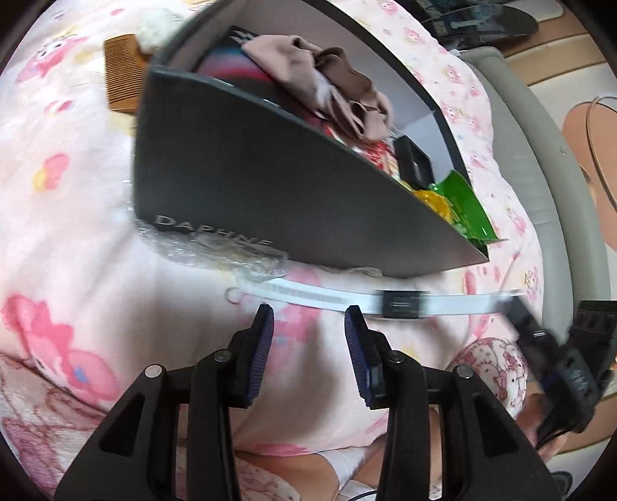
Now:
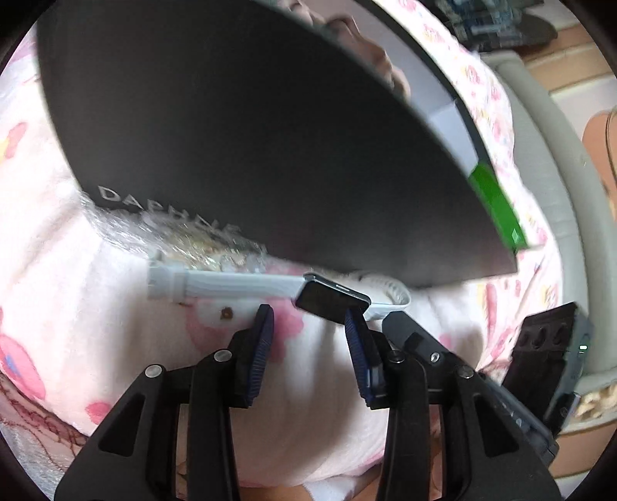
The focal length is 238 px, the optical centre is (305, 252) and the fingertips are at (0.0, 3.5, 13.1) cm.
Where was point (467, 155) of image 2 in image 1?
[443, 161]
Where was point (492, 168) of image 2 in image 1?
[465, 172]
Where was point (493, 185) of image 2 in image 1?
[465, 188]
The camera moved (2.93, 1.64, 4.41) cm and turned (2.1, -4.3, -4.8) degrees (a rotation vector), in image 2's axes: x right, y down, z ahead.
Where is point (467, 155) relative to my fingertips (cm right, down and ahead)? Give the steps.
Same point in image 1: (443, 161)
Lens distortion: too large to triangulate
Estimated depth ~ 20.9 cm
Right of the camera ~ 18.5 cm
Down from the camera ~ -11.0 cm
Offset = (right, down, depth) - fingertips = (18.5, -11.0, 20.9) - (0.0, 3.5, 13.1) = (18.5, -14.5, 7.8) cm
Between the fingers? no
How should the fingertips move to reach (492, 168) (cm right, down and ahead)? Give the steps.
Same point in image 1: (465, 172)
Lens distortion: too large to triangulate
Estimated depth ~ 18.1 cm
Right of the camera ~ 19.6 cm
Down from the camera ~ -8.8 cm
Offset = (right, down, depth) - fingertips = (19.6, -8.8, 18.1) - (0.0, 3.5, 13.1) = (19.6, -12.3, 5.0) cm
Between the fingers? no
